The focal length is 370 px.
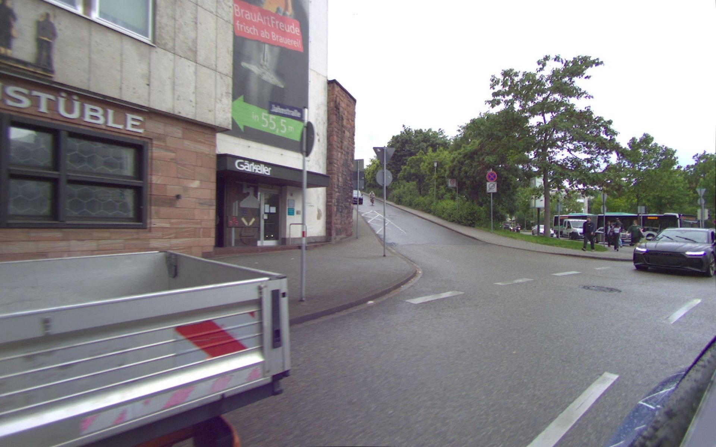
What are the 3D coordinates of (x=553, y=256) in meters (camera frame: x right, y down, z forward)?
(8.04, 1.42, 14.87)

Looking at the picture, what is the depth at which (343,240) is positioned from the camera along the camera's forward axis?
57.8 ft

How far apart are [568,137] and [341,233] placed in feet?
51.0

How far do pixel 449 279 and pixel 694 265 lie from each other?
327 inches

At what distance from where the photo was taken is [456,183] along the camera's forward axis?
27.8 m

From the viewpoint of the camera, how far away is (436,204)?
33.9m

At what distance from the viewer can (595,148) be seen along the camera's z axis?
21.8 metres

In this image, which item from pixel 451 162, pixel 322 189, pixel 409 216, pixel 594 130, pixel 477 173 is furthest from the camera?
pixel 409 216

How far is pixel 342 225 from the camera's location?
726 inches

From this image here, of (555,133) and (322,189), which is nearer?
(322,189)

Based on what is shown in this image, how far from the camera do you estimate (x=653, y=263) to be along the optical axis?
12.0 metres

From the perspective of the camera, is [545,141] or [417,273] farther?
[545,141]

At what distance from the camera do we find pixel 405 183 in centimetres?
4954

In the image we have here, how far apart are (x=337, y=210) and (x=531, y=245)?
9579mm

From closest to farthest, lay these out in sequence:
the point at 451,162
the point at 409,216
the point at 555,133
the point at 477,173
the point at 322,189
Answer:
the point at 322,189, the point at 555,133, the point at 477,173, the point at 451,162, the point at 409,216

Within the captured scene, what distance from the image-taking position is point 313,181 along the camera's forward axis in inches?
574

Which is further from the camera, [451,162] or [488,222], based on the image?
[451,162]

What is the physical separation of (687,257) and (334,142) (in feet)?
43.8

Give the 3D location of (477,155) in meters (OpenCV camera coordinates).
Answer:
(8.75, -4.33, 26.17)

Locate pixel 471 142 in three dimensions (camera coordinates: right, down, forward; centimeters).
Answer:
(896, -559, 2805)

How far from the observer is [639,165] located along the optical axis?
3586 centimetres

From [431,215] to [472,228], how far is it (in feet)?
27.6

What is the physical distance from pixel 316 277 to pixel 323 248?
6.67 m
